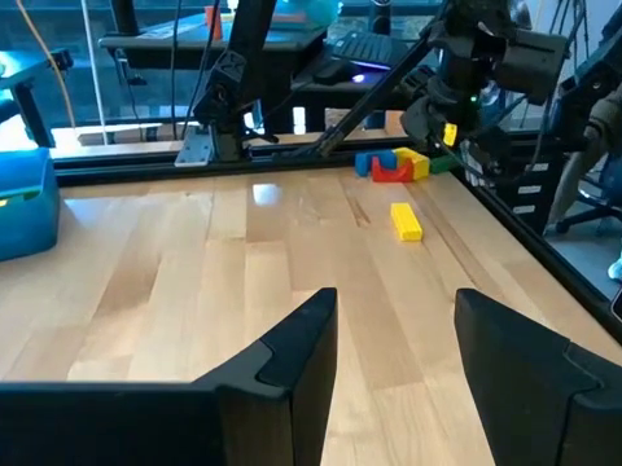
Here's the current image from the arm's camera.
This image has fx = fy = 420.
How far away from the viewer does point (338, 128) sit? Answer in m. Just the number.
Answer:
0.681
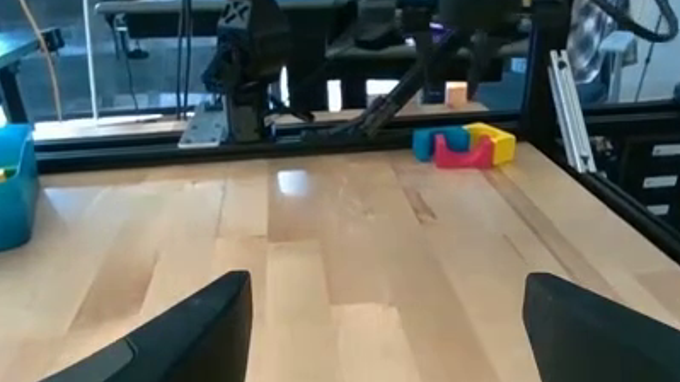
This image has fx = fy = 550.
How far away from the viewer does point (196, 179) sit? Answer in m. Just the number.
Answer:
0.615
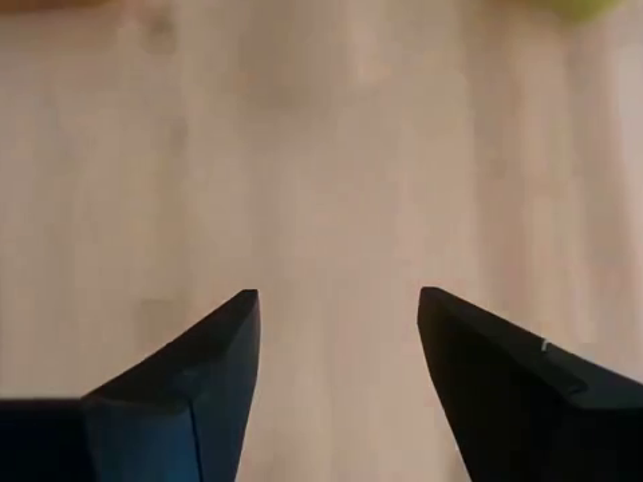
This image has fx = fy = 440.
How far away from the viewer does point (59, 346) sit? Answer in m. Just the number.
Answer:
0.303
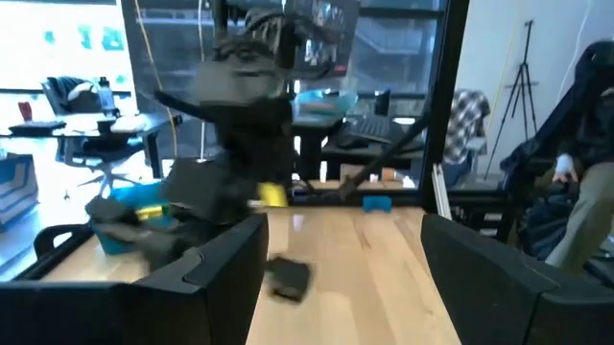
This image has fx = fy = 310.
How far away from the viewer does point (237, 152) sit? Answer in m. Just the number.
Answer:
0.255
